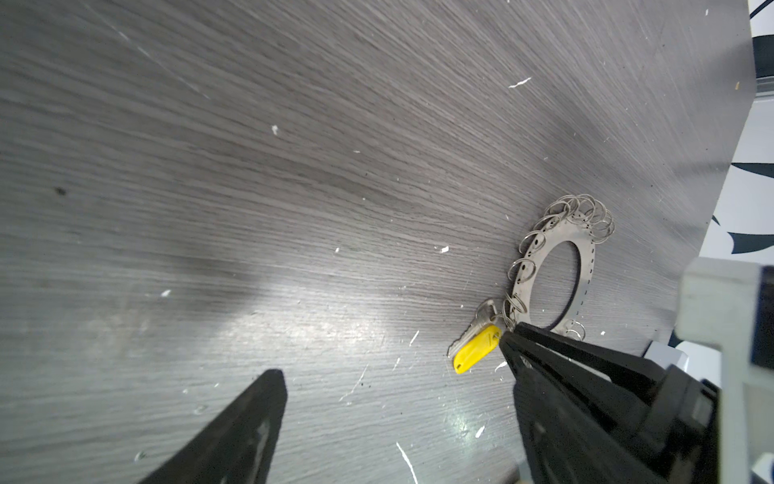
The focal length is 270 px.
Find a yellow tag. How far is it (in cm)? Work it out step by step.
Location: (485, 341)
Opposite edges: (454, 368), (499, 329)
Apparent span = √((499 - 454)² + (368 - 329)²) = 60 px
Actual span ≈ 4.7 cm
Depth = focal length · actual span / apparent span = 270 · 4.7 / 60 = 21.1 cm
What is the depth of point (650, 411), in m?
0.130
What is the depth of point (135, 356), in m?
0.102
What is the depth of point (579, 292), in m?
0.290
